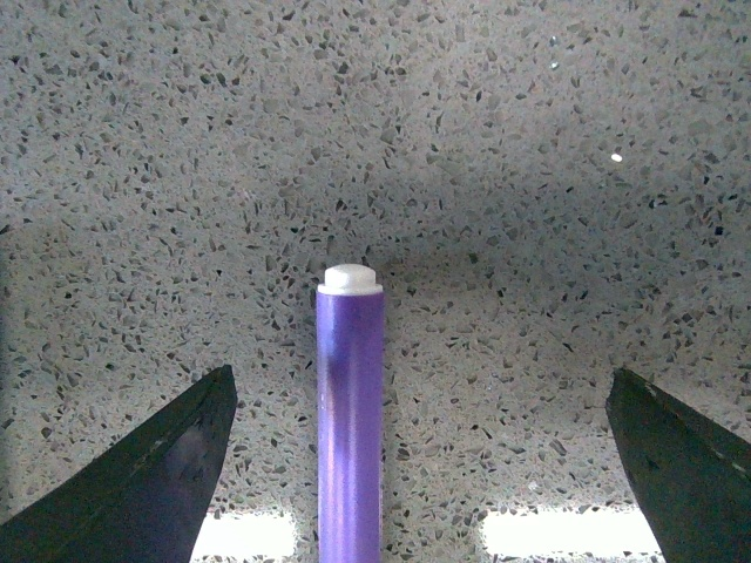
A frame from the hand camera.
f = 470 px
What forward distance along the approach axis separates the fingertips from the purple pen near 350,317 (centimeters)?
1.0 cm
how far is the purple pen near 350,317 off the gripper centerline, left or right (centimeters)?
1.4 cm left
